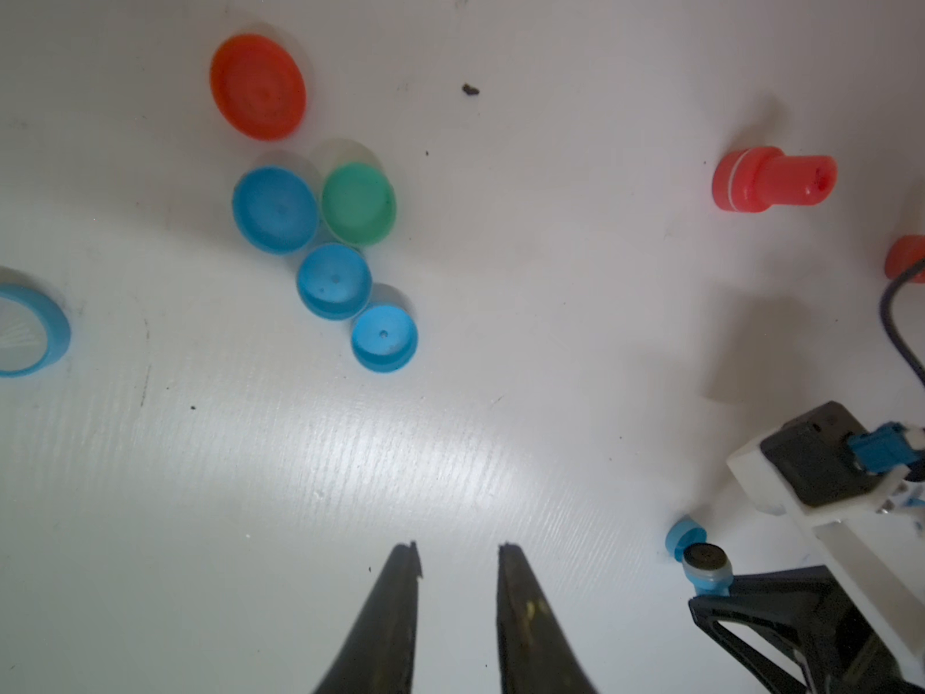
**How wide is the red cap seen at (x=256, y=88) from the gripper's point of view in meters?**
About 0.027 m

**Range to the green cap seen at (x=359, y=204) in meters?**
About 0.138 m

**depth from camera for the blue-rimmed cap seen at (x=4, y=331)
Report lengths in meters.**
About 0.117 m

